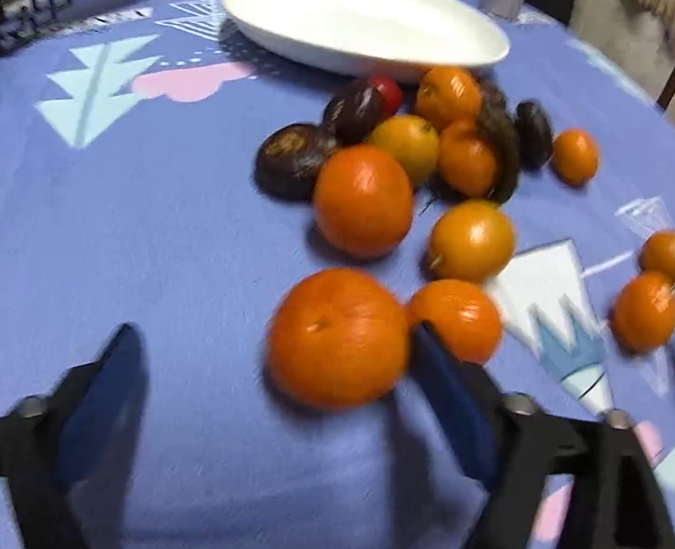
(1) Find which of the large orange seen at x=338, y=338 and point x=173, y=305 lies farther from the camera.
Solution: Point x=173, y=305.
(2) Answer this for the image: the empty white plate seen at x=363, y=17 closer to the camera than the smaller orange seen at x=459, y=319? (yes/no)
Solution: No.
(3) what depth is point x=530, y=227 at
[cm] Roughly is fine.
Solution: Approx. 20 centimeters.
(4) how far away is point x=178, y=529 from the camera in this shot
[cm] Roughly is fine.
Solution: Approx. 10 centimeters.
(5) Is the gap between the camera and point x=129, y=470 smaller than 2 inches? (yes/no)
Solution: No.
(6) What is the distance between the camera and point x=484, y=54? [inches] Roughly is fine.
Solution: Approx. 11 inches.
